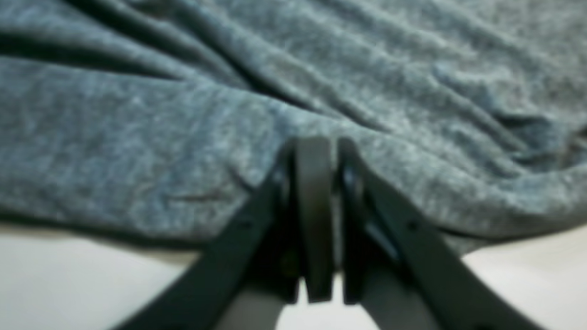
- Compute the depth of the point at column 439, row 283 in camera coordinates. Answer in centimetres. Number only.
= 6.2
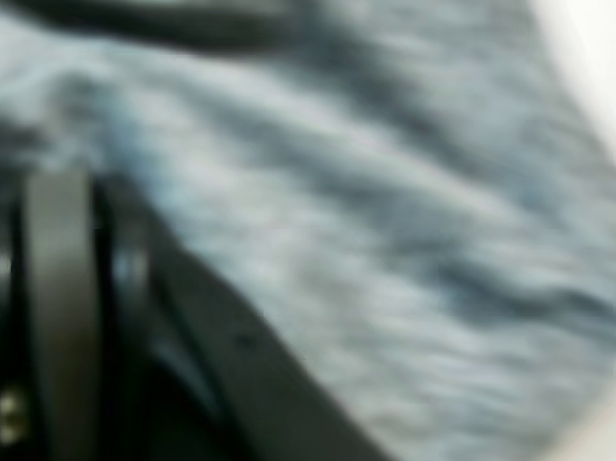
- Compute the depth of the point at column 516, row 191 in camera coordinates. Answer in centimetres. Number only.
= 14.1
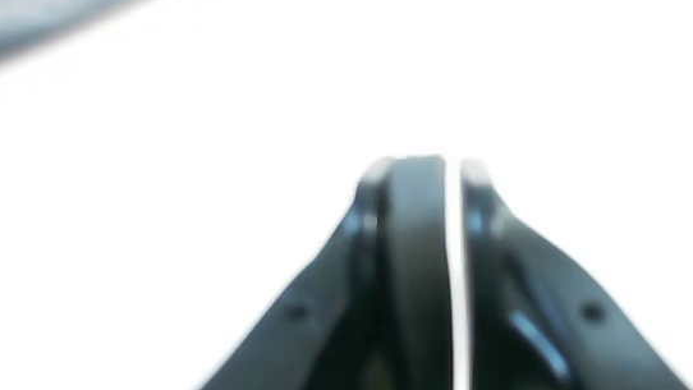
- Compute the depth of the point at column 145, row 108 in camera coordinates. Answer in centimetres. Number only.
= 24.5
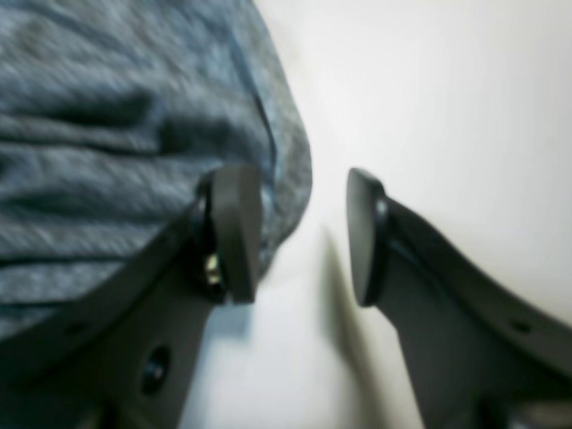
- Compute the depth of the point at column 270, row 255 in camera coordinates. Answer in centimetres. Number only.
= 13.4
